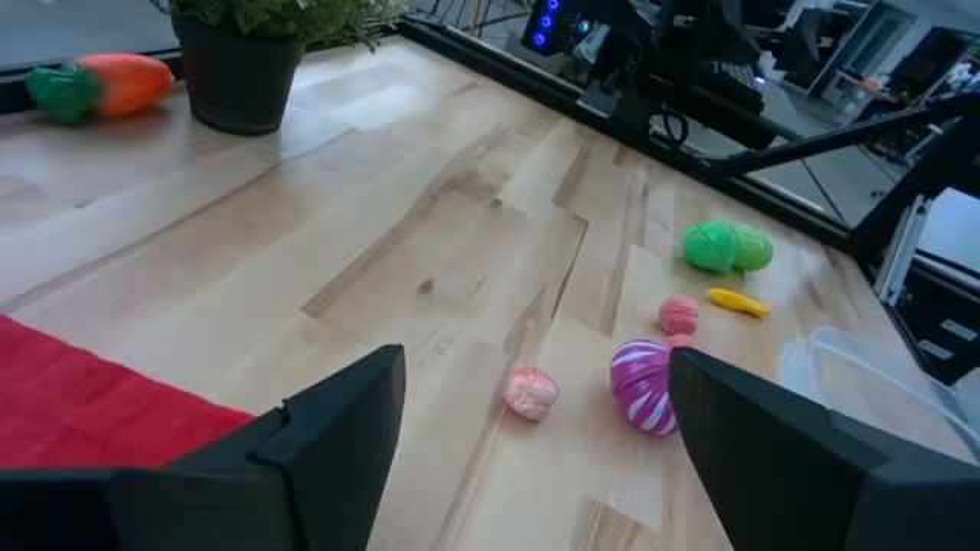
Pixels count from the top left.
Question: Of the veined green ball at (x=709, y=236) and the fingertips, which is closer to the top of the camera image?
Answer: the veined green ball at (x=709, y=236)

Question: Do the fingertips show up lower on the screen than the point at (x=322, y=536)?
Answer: no

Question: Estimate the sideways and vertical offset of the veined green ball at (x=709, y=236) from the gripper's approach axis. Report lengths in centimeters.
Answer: right by 17.4 cm, down by 5.5 cm

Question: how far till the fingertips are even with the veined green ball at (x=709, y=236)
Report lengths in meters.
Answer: about 0.317 m

